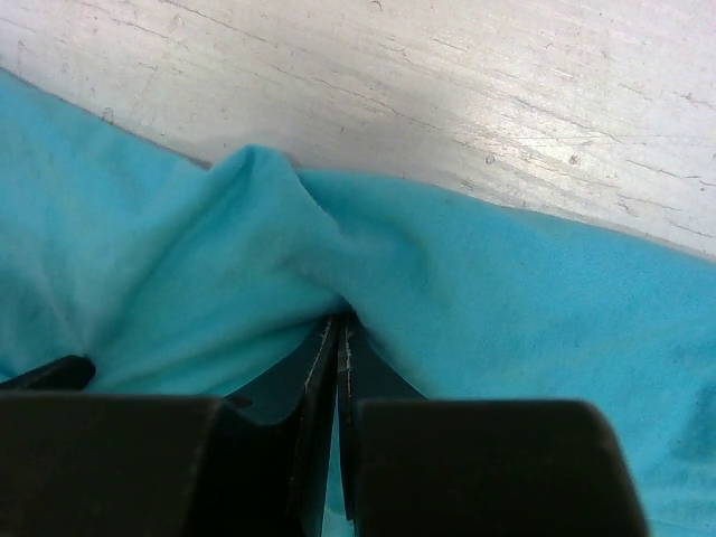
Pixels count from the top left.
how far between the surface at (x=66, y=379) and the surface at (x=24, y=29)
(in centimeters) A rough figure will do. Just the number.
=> 11
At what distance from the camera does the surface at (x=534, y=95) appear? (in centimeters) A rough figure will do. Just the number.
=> 13
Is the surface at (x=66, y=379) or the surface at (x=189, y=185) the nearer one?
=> surface at (x=189, y=185)
